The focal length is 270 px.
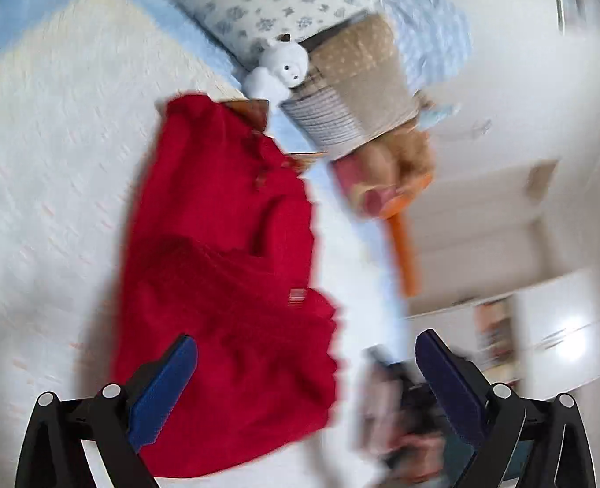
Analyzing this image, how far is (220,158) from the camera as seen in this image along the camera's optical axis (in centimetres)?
30.5

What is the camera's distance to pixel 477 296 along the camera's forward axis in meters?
2.235

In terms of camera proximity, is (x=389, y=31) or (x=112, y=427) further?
(x=389, y=31)

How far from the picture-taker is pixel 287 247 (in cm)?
40.2

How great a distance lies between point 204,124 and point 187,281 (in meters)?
0.190

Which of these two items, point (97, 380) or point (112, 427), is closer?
point (112, 427)

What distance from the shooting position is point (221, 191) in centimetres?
30.4

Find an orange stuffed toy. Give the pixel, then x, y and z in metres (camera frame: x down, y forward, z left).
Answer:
[399,228], at (-0.086, 1.375, -0.527)

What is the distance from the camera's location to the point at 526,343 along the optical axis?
1458 mm

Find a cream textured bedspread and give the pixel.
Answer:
[38,175]

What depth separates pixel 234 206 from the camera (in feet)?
1.055

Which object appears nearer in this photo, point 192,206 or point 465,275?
point 192,206

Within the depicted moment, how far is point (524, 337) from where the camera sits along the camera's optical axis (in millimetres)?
1492

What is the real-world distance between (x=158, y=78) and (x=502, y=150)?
1.917 meters

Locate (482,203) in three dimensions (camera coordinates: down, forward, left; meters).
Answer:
(-0.423, 2.233, -1.804)

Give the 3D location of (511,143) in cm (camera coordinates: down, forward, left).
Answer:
(-68.5, 128.1, -136.7)

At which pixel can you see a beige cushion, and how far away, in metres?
(359,83), 0.563 metres

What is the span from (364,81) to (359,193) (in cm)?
40.6

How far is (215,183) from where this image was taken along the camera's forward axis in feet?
0.963

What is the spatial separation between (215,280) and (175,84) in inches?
11.80
